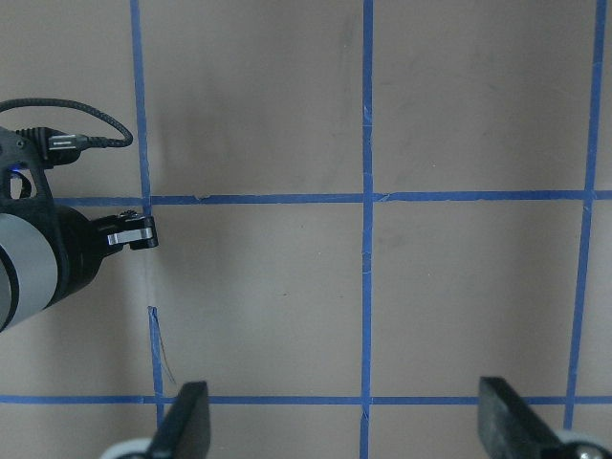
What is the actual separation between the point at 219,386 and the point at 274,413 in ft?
0.242

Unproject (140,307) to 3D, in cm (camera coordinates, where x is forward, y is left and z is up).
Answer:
(51.7, 19.5, -9.1)

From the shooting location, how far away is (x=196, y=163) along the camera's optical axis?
49.0 centimetres

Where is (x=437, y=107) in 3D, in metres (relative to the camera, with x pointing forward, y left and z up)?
(0.473, -0.138, 0.130)

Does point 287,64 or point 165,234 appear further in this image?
point 165,234

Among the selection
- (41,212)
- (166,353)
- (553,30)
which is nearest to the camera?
(41,212)

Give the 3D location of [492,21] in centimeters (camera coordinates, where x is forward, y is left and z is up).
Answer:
(45.8, -19.1, 21.5)

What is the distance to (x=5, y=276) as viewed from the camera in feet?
0.830

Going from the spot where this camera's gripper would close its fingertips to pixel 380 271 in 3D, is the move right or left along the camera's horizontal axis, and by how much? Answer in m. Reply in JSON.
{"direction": "right", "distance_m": 0.070}

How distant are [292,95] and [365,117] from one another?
82 mm

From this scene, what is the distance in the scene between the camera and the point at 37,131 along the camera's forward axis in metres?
0.326

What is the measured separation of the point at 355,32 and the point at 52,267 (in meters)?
0.360

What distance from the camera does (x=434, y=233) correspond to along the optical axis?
1.621ft

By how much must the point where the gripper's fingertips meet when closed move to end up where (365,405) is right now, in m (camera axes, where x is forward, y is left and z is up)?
(0.368, -0.057, -0.152)

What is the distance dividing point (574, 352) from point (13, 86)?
69.6cm

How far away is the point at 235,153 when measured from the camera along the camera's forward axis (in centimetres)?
48.7

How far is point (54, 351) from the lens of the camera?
52.9 centimetres

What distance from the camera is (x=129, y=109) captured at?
48.3 centimetres

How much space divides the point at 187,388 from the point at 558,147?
18.72 inches

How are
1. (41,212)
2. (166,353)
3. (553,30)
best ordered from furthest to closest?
(166,353) > (553,30) > (41,212)

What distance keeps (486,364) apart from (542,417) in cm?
9.7

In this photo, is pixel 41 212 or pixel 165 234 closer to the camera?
pixel 41 212

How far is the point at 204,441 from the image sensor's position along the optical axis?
13.8 cm

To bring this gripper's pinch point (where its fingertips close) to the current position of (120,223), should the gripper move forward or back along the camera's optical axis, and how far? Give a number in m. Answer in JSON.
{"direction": "forward", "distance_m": 0.245}

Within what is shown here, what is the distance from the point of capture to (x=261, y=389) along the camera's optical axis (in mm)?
529

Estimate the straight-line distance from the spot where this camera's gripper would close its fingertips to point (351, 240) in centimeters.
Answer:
34.3
